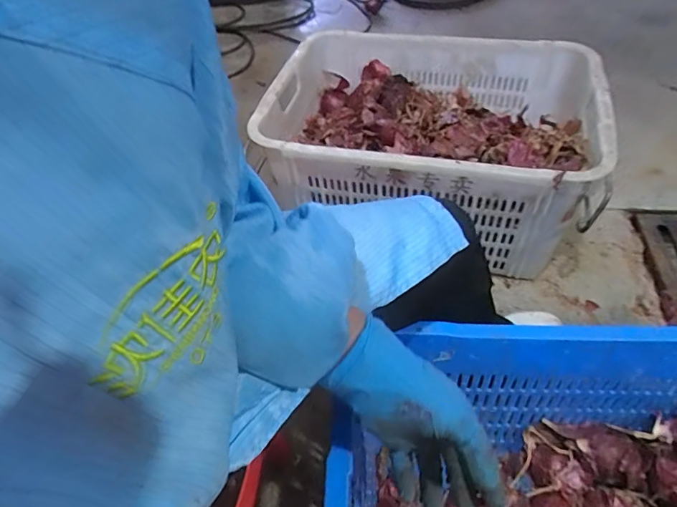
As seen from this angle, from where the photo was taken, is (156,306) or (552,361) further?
(552,361)

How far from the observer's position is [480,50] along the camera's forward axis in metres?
0.837

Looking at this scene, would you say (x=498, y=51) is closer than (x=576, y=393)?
No

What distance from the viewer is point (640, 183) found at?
959mm

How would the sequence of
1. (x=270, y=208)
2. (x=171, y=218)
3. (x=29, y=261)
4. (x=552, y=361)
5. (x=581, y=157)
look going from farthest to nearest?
1. (x=581, y=157)
2. (x=552, y=361)
3. (x=270, y=208)
4. (x=171, y=218)
5. (x=29, y=261)

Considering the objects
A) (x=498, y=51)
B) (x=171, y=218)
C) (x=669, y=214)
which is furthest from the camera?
(x=669, y=214)

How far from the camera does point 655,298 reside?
848 mm

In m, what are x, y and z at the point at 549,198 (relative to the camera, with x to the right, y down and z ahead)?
(0.312, -0.082, 0.695)

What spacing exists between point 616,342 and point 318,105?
0.717 metres

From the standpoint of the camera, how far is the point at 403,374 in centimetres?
33.0

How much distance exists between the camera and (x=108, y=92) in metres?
0.148

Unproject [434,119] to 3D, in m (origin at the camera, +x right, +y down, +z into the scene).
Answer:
(0.165, -0.229, 0.807)

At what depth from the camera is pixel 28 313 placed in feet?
0.494

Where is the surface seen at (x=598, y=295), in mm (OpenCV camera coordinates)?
(459, 74, 830)

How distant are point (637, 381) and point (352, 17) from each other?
1195 millimetres

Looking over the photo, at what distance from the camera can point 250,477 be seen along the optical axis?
60.6cm

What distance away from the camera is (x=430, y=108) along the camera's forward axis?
32.96 inches

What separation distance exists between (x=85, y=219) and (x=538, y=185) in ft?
2.095

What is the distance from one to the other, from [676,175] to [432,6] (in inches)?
27.19

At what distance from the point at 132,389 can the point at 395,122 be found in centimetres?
70.2

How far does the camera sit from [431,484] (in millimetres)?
373

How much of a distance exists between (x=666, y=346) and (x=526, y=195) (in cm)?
28.2
